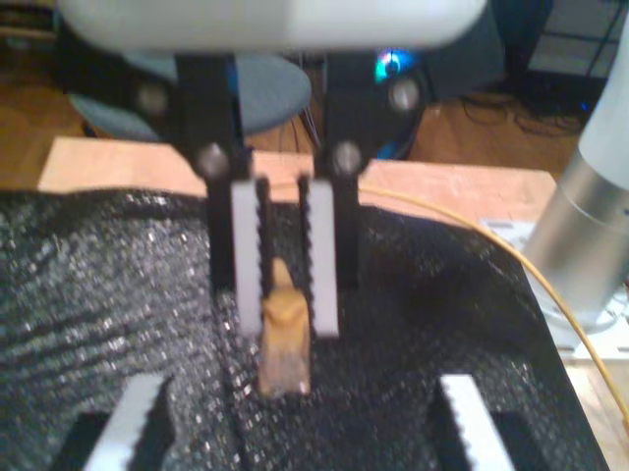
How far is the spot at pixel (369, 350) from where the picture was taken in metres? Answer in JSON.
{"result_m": 0.41}

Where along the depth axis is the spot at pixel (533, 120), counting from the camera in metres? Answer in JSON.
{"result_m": 2.49}

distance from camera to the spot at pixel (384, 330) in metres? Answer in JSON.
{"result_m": 0.43}

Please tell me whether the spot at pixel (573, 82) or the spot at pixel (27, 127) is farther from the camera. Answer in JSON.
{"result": "spot at pixel (573, 82)"}

